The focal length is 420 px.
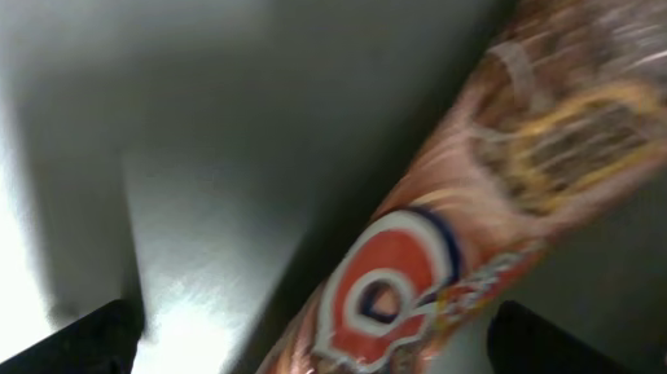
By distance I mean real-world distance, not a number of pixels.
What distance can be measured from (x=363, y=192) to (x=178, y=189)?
41mm

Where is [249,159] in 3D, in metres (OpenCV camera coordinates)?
(-0.018, -0.006, 0.091)

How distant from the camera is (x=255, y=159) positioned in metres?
0.09

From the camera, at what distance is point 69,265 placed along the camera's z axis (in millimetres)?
89

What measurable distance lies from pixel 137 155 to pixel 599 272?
0.11 meters

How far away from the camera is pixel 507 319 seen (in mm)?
90

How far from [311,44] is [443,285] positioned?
0.178 ft

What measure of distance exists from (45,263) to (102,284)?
1.3 centimetres

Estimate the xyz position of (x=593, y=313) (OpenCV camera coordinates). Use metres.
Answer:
(0.064, 0.031, 0.107)

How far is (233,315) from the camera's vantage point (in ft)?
0.33

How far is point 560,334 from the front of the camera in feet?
0.25

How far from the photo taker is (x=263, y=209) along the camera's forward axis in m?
0.09

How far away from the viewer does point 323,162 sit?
0.09 meters

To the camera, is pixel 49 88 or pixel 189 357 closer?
pixel 49 88

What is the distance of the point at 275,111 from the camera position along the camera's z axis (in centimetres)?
8.9

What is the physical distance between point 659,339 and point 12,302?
0.15m

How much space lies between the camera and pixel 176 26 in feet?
0.26

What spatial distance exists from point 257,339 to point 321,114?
0.187ft

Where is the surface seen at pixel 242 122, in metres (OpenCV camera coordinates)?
(-0.019, -0.014, 0.088)
